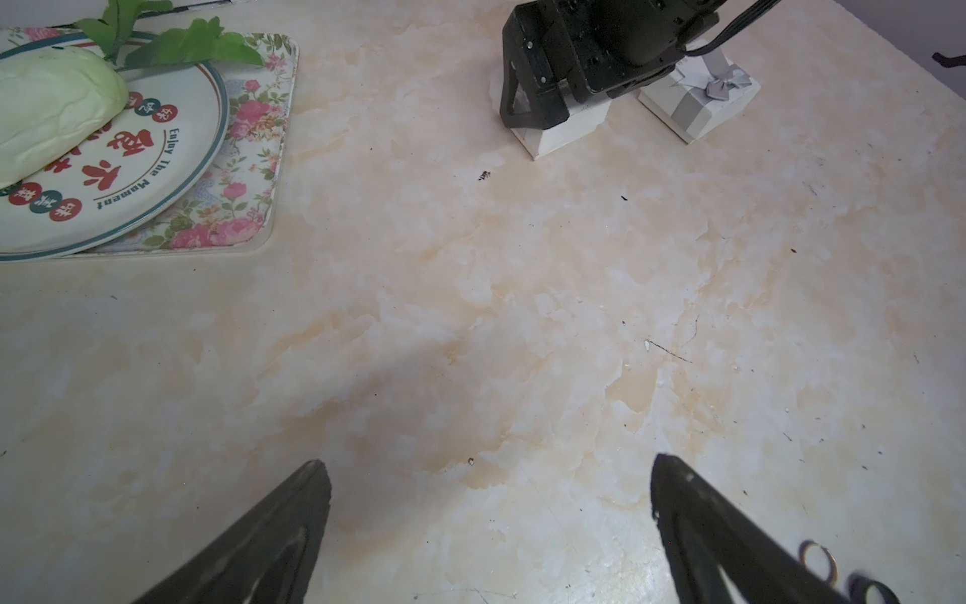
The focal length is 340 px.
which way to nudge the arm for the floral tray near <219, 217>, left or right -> left
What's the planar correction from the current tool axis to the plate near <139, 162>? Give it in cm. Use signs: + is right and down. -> (-25.9, -5.3)
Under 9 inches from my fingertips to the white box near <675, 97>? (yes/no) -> No.
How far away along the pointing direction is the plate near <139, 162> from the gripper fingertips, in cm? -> 20.1
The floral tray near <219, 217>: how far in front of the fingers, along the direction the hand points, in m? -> 0.182
